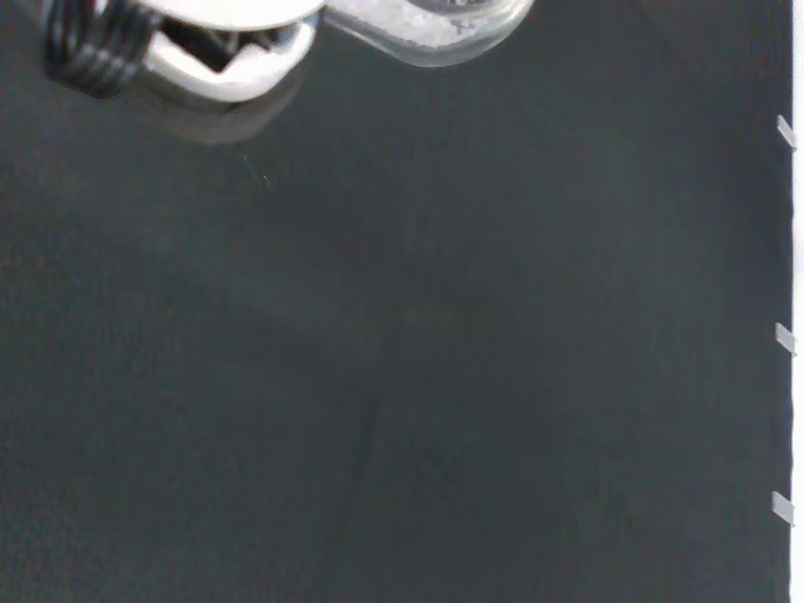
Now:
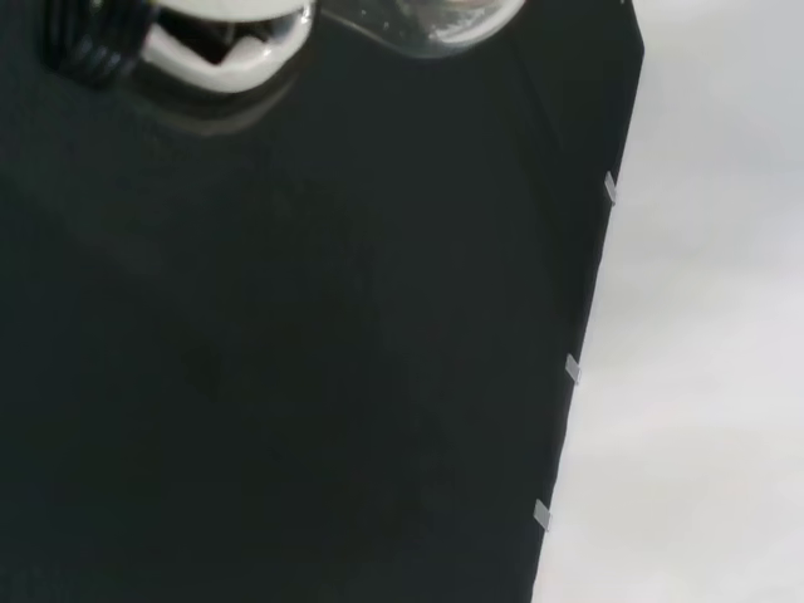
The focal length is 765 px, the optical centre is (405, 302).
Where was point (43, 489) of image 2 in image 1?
[215, 539]
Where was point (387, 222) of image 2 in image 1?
[527, 215]
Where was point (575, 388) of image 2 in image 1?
[794, 360]
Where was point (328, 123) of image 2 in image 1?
[441, 125]
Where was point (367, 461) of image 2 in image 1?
[557, 472]
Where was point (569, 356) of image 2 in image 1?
[779, 325]
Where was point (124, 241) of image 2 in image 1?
[252, 281]
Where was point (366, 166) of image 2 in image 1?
[491, 161]
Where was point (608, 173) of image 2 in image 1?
[780, 118]
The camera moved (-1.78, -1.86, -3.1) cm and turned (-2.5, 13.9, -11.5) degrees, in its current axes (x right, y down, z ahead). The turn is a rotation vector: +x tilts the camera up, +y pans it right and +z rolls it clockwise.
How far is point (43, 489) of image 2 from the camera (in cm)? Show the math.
Same point in image 1: (215, 539)
Lens distortion: small
Corrected for the turn = (215, 539) rotated by (2.5, -13.9, 11.5) degrees = (-41, 460)
Disparity in x = -41 - 43 = -84 px
Pixels from centre = -41 - 405 = -446 px
Depth = (focal length * move right - pixels from centre * move ahead) / disparity = (765 * (-1.78) - (-446) * (-3.1)) / (-84) = (-1361.7 - 1382.6) / (-84) = -2744.3 / (-84) = 32.7 cm
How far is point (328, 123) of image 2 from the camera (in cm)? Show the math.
Same point in image 1: (441, 125)
Lens distortion: small
Corrected for the turn = (441, 125) rotated by (2.5, -13.9, 11.5) degrees = (293, 79)
Disparity in y = 79 - 123 = -44 px
Pixels from centre = 79 - 302 = -223 px
Depth = (focal length * move down - pixels from centre * move ahead) / disparity = (765 * (-1.86) - (-223) * (-3.1)) / (-44) = (-1422.9 - 691.3) / (-44) = -2114.2 / (-44) = 48.0 cm
